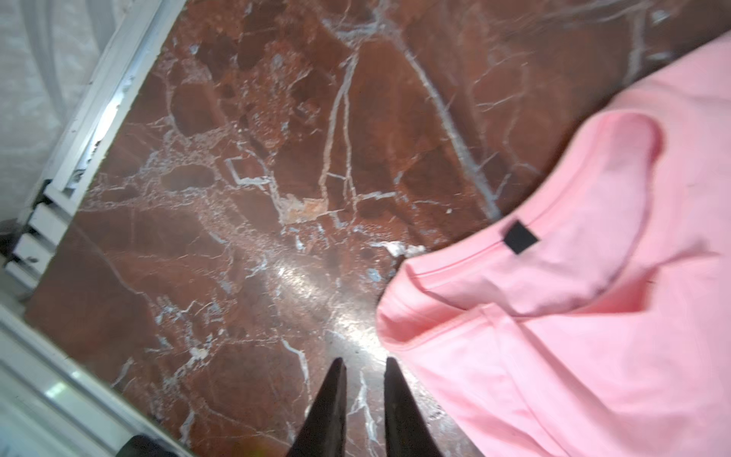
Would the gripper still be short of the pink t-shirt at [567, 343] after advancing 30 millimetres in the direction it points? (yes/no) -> yes
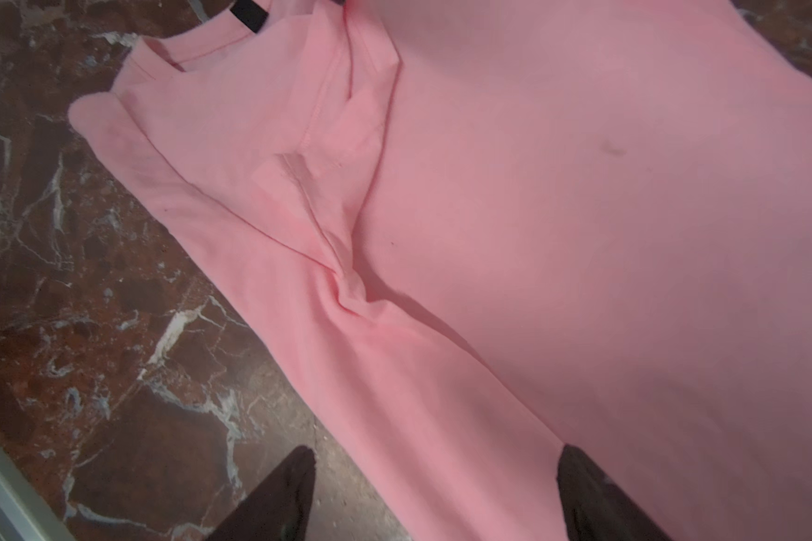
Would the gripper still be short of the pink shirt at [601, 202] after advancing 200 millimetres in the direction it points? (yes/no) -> no
